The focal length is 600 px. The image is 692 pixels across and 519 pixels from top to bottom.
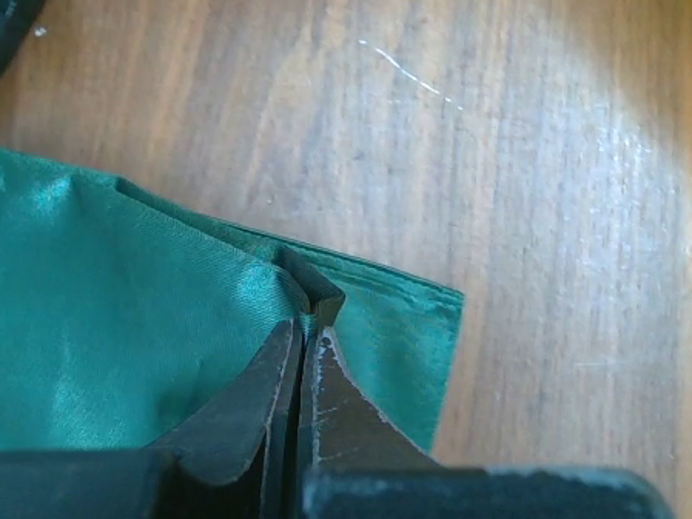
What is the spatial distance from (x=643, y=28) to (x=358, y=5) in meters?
0.100

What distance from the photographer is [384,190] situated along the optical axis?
0.694 ft

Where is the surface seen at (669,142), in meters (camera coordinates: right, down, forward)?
(0.109, -0.040, 0.201)

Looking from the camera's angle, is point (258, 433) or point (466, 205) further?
point (466, 205)

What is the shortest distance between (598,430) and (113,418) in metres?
0.165

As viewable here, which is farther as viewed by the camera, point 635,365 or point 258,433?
point 635,365

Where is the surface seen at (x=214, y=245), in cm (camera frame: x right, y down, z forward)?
(-4.5, -0.5, 20.8)

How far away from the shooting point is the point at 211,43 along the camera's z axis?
0.725ft

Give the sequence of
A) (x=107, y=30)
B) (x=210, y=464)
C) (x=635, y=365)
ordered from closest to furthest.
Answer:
(x=210, y=464) → (x=635, y=365) → (x=107, y=30)

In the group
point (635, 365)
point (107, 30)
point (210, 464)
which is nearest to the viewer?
point (210, 464)

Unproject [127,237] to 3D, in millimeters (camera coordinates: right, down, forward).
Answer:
(-78, -8, 213)

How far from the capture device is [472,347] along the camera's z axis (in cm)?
20.6

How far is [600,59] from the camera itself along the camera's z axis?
20.5cm

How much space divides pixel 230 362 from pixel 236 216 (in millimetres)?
53

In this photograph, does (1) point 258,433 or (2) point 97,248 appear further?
(2) point 97,248

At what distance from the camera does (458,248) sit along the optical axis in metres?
0.208

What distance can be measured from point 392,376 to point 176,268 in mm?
83

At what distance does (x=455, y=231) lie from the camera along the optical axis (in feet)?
0.683

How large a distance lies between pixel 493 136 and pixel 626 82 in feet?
0.159

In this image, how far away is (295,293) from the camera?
0.186m

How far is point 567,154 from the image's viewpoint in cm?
20.5

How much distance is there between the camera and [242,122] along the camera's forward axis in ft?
0.716

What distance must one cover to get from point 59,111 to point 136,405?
11.5 centimetres
